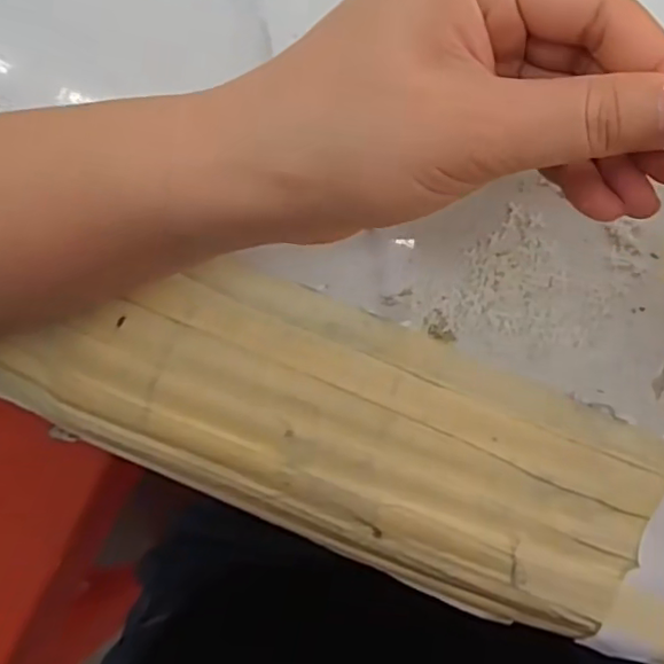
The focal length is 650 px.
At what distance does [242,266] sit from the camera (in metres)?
0.238

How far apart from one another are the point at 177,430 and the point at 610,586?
14.8 cm

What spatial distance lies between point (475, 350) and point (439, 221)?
45 mm

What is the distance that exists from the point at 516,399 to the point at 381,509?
5.5 cm

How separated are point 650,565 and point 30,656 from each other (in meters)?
0.516

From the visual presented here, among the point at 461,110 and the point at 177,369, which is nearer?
the point at 461,110

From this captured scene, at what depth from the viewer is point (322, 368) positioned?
0.229m

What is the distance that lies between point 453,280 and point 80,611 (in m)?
0.526

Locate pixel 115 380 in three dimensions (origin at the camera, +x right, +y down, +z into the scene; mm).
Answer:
(-65, 11, 245)

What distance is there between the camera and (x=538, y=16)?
5.50 inches

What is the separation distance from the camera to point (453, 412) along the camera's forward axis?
0.738ft

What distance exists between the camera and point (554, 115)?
13.4cm

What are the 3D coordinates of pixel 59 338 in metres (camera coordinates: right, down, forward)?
(-0.082, -0.002, 0.243)

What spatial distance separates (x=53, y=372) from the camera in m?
0.250

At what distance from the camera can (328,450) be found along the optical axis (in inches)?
9.18

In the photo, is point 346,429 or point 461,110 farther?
point 346,429

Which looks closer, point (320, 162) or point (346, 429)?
point (320, 162)

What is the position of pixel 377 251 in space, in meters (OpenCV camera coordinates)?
(0.017, -0.028, 0.231)

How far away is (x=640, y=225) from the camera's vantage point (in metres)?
0.211

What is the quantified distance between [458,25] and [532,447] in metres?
0.139

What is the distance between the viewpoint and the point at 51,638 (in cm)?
63.0
